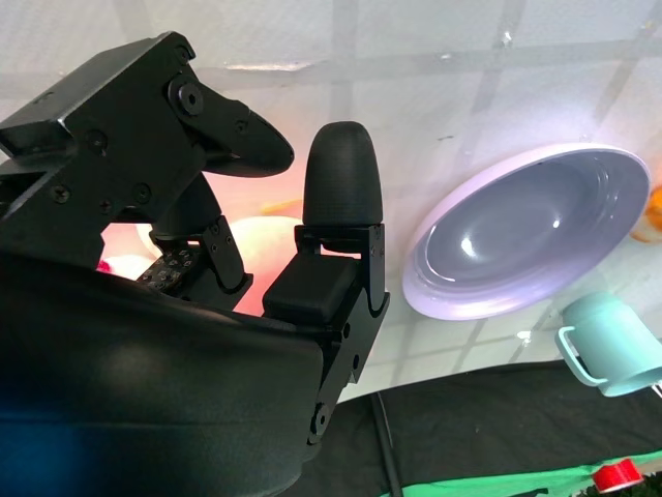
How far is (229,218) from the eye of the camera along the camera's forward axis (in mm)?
265

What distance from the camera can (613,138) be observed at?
0.291m

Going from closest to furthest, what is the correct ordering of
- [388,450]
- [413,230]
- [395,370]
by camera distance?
1. [413,230]
2. [395,370]
3. [388,450]

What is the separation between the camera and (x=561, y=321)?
50.8cm

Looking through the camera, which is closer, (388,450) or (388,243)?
(388,243)

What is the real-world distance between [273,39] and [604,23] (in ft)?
0.593

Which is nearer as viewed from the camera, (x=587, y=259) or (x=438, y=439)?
(x=587, y=259)

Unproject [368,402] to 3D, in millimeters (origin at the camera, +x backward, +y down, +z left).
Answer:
(-875, 324, -75)

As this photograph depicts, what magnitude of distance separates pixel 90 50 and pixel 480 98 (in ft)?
0.663

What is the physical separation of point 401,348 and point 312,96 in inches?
13.52

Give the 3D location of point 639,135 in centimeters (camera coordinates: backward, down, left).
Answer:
(-29.5, -8.5, -22.4)

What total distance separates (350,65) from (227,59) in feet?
0.199

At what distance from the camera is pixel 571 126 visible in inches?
10.75

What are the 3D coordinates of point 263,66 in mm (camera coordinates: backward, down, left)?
(-197, -89, 34)

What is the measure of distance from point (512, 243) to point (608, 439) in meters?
0.825

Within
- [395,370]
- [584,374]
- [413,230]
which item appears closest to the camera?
[413,230]

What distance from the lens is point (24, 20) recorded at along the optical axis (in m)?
0.160

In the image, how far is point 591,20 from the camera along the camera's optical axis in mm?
217

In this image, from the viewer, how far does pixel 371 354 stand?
18.74 inches

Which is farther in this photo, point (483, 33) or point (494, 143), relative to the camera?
point (494, 143)

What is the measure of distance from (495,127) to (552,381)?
0.881 m

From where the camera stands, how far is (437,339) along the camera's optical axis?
48.0cm

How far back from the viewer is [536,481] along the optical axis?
86.9 centimetres
